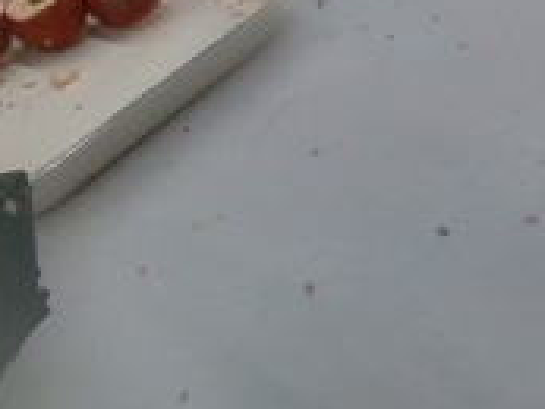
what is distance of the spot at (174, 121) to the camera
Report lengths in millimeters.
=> ~221 mm
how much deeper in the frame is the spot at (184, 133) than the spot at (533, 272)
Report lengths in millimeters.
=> ~54 mm
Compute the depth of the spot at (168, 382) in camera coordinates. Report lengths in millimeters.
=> ~154 mm
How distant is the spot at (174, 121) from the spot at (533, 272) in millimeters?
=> ~118 mm
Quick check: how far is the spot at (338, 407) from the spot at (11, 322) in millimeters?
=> ~83 mm
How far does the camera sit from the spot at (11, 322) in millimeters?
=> ~80 mm
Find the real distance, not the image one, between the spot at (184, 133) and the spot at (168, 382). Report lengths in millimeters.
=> ~87 mm
